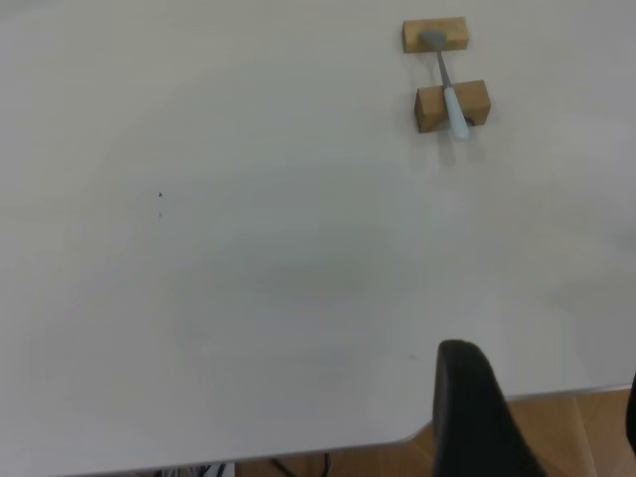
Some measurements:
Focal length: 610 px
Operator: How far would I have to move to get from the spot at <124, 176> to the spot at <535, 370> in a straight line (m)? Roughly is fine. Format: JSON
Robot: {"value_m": 0.38}
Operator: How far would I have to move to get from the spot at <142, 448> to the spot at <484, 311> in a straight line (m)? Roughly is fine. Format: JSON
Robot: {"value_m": 0.28}
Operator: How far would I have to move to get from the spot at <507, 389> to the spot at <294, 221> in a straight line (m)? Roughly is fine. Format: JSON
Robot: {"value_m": 0.22}
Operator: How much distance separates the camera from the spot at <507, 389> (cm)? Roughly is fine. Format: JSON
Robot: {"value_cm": 46}
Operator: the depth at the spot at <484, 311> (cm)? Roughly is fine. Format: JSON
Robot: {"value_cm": 49}
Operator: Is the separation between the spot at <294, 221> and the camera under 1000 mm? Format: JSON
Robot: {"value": true}
